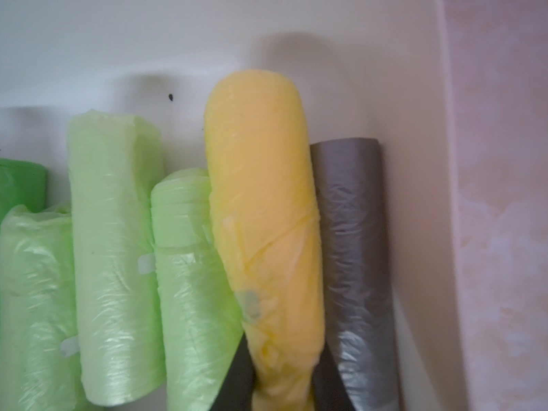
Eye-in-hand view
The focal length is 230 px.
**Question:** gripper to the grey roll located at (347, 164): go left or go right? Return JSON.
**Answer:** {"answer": "right"}

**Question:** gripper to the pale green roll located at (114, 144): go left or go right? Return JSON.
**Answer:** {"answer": "left"}

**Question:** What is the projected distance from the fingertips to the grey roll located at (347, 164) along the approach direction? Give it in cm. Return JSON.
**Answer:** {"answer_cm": 4.6}

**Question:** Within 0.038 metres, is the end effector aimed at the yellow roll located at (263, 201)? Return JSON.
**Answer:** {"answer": false}

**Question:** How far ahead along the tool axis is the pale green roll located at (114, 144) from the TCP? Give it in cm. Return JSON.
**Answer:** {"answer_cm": 5.1}

